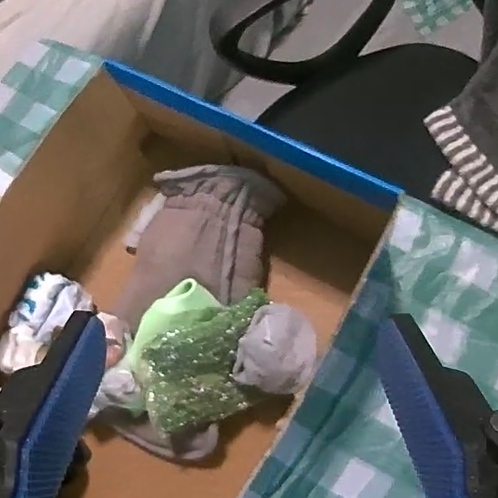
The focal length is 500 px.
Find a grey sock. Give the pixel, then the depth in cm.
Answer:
(278, 349), 28.1 centimeters
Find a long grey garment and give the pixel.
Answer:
(205, 231)
